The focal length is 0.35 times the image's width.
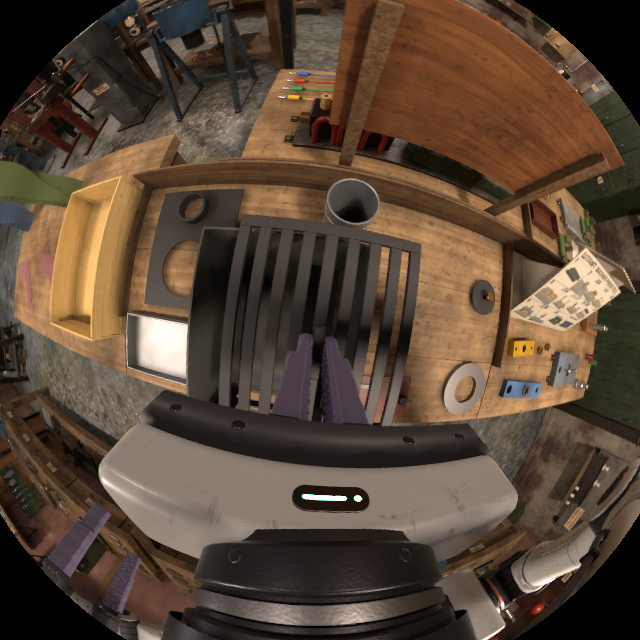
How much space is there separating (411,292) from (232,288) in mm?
177

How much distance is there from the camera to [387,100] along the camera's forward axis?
191mm

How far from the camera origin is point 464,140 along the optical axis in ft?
0.719

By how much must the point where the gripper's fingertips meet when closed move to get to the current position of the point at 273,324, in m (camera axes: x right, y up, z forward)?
(-0.041, 0.021, 0.003)

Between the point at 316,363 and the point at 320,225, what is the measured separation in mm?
130

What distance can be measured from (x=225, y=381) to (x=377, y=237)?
211mm

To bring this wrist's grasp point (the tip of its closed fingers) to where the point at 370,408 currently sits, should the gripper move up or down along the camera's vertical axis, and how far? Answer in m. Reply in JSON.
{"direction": "down", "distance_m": 0.067}

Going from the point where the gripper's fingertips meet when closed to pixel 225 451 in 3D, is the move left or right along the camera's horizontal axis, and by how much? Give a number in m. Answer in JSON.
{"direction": "left", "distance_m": 0.024}

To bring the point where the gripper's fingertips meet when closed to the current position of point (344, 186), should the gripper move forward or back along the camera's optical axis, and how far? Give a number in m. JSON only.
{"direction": "forward", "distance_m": 0.105}

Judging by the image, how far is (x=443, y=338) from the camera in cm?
46.9

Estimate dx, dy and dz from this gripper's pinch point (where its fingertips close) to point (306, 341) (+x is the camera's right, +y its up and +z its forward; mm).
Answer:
(-8, 8, -24)

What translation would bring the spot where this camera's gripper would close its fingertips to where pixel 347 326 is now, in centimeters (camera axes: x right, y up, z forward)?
(2.9, 1.9, 0.6)

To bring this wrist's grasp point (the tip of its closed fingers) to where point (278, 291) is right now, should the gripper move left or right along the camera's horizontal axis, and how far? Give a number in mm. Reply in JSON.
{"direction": "left", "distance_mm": 36}

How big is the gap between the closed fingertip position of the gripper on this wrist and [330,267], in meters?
0.076

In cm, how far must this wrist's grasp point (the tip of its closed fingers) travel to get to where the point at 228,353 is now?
8.8

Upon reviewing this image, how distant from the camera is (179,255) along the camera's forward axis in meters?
0.429

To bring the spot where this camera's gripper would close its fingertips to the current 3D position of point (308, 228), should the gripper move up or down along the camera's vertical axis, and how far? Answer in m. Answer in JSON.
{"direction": "up", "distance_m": 0.114}

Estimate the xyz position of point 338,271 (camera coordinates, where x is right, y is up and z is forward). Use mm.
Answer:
(34, 89, 405)

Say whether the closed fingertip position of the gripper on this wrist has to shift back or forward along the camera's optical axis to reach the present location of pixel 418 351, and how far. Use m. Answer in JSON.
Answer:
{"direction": "forward", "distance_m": 0.261}

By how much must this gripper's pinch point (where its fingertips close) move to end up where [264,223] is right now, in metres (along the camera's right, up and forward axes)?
(-0.052, 0.120, -0.003)
